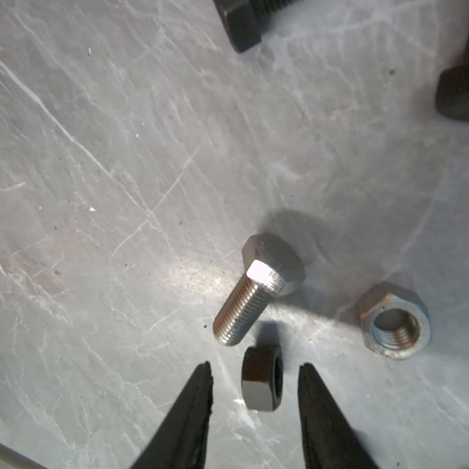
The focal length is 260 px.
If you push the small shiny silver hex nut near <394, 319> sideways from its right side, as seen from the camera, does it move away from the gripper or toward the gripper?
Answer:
toward the gripper
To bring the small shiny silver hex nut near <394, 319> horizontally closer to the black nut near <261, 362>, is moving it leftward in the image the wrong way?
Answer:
no
